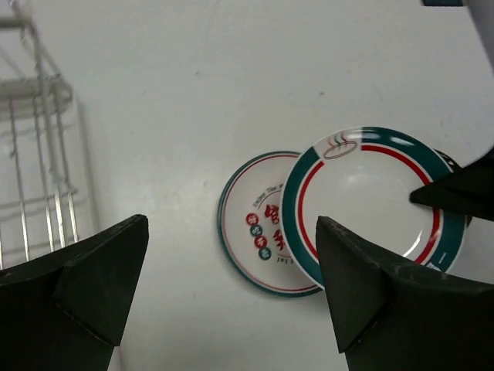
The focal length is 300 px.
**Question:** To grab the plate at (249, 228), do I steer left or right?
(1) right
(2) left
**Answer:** 1

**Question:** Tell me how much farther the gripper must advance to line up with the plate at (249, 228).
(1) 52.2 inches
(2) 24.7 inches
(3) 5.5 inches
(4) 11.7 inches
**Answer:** 3

